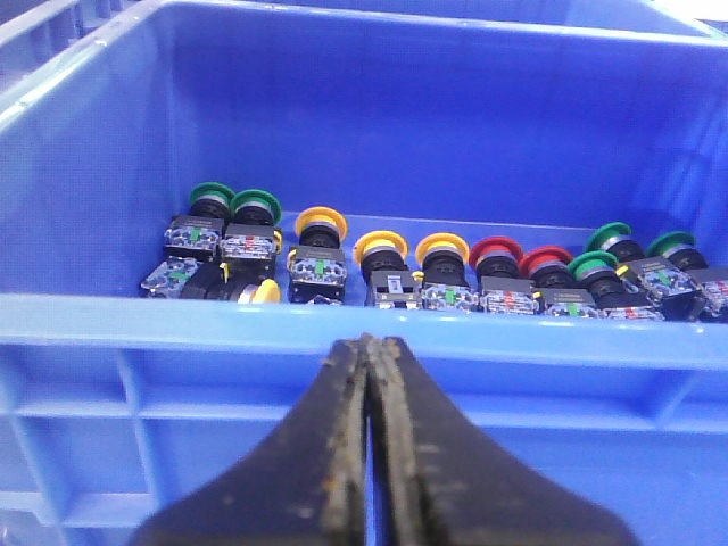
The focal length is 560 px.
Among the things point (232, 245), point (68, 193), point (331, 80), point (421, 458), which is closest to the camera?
point (421, 458)

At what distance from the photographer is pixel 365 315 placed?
13.2cm

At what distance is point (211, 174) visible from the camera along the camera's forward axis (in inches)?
17.19

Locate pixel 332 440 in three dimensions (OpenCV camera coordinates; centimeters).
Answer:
(-0.4, 2.6, 7.5)

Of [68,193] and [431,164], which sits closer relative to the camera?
[68,193]

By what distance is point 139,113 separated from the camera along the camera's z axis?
329 millimetres

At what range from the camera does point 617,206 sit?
47.1cm

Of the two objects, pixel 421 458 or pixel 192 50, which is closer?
pixel 421 458

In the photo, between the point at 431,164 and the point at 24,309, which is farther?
the point at 431,164

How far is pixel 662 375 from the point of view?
0.141 m

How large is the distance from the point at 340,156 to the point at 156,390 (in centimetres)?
32.5

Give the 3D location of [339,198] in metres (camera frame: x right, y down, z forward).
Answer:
(-0.021, -0.041, 0.463)

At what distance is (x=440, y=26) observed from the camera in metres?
0.389

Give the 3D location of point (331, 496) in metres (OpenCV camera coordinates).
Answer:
(-0.004, 0.027, 0.061)

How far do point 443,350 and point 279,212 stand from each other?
1.034 ft

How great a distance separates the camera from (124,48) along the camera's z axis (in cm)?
30.6

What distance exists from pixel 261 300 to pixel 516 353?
0.220 m

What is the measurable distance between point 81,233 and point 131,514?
5.62 inches

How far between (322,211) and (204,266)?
0.099 metres

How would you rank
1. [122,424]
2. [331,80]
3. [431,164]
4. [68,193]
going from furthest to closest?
[431,164]
[331,80]
[68,193]
[122,424]

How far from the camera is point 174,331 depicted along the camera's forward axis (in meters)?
0.123

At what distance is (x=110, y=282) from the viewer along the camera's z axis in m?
0.293

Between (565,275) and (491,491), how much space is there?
0.342m
